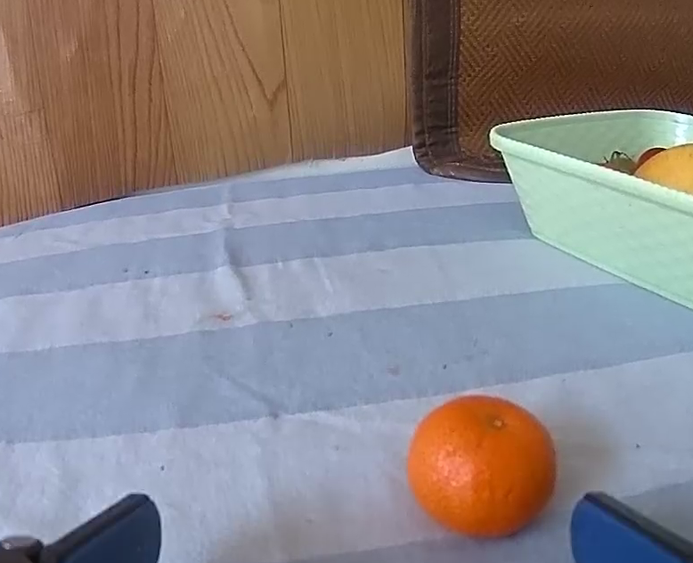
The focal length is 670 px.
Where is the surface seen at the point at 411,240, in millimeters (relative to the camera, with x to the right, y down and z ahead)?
(33, -21, 338)

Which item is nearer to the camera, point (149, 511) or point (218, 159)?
point (149, 511)

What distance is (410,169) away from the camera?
0.49 metres

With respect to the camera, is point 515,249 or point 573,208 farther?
point 515,249

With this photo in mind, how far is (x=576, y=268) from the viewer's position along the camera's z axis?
302 millimetres

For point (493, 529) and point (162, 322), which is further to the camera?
point (162, 322)

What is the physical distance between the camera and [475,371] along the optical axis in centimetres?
22.8

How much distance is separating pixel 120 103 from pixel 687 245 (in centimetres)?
38.7

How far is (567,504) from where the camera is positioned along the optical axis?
0.17 metres

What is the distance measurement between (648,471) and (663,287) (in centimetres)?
11.7

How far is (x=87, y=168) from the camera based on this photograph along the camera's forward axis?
46.6 cm

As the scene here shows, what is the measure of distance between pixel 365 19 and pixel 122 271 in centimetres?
26.4

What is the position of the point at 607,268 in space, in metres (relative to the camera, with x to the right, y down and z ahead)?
(0.123, -0.008, 0.296)

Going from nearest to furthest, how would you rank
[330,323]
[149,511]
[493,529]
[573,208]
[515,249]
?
[149,511]
[493,529]
[330,323]
[573,208]
[515,249]

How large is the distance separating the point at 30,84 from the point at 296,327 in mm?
315

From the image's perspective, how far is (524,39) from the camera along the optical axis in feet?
1.56

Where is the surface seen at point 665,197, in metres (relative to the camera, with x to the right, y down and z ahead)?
(0.122, -0.034, 0.233)

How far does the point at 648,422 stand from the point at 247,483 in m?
0.13

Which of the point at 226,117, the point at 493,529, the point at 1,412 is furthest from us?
the point at 226,117

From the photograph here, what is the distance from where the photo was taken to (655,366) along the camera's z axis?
0.22 metres

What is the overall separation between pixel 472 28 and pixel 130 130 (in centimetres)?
26.3

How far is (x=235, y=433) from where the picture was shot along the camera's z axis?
0.20 m

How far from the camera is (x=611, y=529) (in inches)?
4.50
